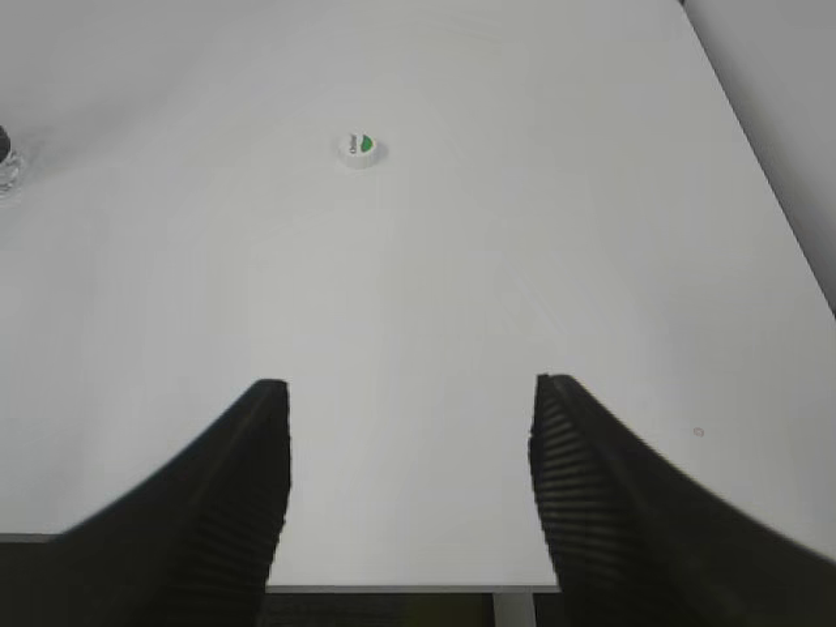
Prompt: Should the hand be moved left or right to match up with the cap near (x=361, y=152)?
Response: left

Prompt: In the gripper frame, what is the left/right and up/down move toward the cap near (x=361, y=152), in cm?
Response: left: 3.5 cm; down: 3.7 cm

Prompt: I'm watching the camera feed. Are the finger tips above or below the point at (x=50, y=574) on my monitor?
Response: above

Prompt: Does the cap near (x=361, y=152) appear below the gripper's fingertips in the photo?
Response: no

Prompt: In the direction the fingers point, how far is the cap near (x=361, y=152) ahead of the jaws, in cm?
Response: 40.5 cm

